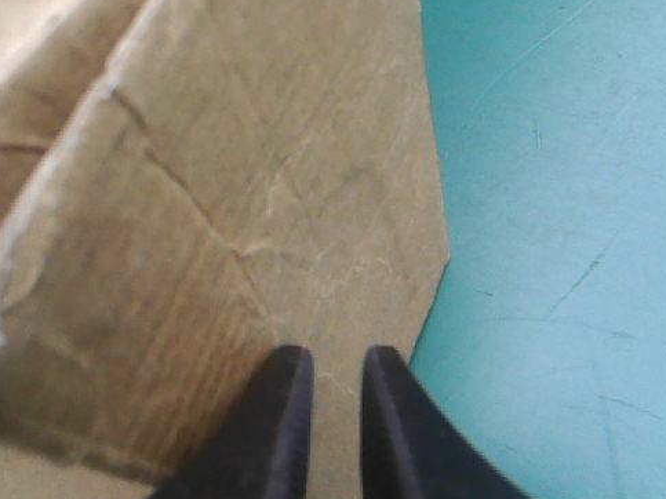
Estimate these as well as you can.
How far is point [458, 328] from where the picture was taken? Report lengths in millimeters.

239 mm.

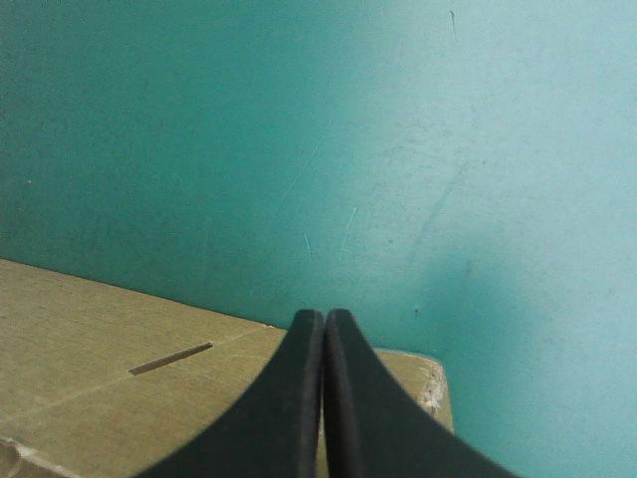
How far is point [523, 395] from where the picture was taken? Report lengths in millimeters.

260 mm.

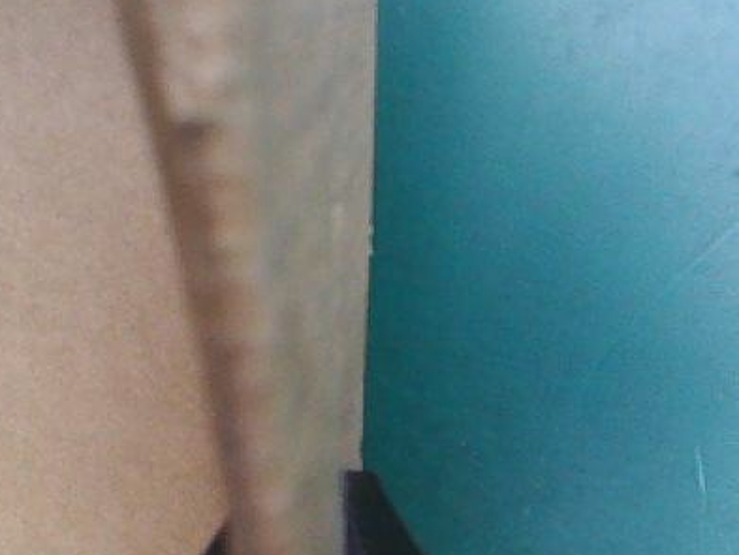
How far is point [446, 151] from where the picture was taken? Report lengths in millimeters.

189 mm.

